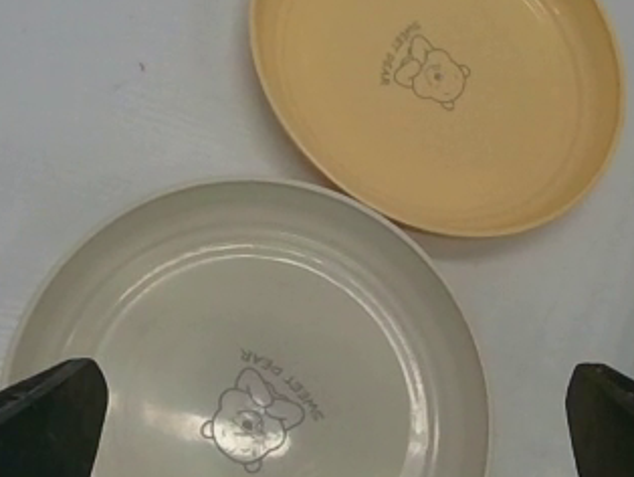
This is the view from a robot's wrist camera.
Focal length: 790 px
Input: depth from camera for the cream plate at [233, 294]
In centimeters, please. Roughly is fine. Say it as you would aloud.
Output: Thirty-five centimetres
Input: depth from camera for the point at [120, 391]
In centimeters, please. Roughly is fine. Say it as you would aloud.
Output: Thirty-two centimetres
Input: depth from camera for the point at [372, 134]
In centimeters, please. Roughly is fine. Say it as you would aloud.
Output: Thirty-nine centimetres
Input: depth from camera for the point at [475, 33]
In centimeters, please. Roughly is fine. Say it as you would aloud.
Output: Forty-two centimetres
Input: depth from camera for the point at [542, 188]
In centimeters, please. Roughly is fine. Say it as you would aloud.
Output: Forty centimetres
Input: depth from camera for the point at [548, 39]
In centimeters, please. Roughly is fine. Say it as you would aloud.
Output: Forty-three centimetres
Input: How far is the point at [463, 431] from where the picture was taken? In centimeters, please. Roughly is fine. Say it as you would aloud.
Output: Thirty-four centimetres
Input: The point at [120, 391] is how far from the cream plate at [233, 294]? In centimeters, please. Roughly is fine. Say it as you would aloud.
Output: Six centimetres
